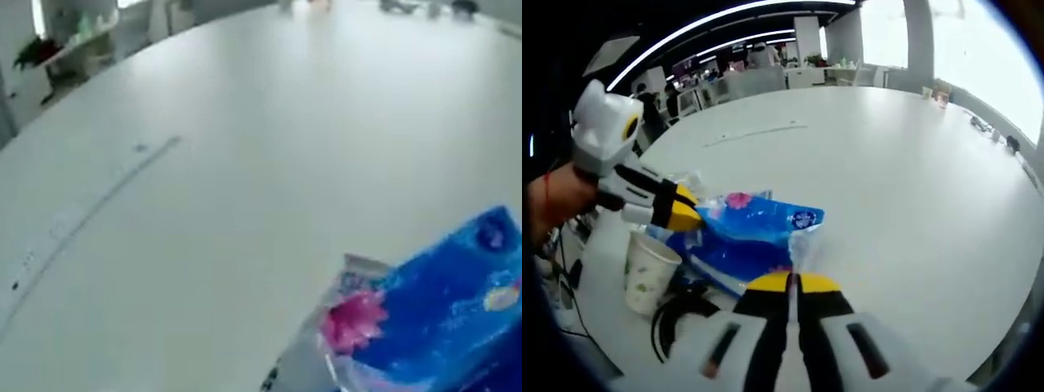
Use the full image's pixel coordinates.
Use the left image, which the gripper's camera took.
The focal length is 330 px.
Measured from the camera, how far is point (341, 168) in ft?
0.898

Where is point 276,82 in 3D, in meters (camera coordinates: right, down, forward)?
(0.012, -0.158, 0.445)

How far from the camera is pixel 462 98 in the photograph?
372 millimetres

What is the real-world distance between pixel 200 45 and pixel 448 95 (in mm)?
570

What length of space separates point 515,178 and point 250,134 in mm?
264

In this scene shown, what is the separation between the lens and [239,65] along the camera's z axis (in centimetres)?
53.5

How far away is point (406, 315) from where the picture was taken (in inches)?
4.91

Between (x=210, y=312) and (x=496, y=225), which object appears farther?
(x=210, y=312)

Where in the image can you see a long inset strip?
(78,223)

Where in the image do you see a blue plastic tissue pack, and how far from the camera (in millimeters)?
[465,316], 113 millimeters

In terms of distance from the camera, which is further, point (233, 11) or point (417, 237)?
point (233, 11)

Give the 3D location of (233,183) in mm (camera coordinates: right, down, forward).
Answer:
(-24, -11, 280)

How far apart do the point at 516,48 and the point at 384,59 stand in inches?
21.67

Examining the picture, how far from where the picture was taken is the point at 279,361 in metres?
0.144

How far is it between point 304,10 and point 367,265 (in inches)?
41.71

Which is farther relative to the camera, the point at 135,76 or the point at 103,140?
the point at 135,76

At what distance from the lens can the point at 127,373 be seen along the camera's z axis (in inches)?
6.63

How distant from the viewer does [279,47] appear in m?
0.603

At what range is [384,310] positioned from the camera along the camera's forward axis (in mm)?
129
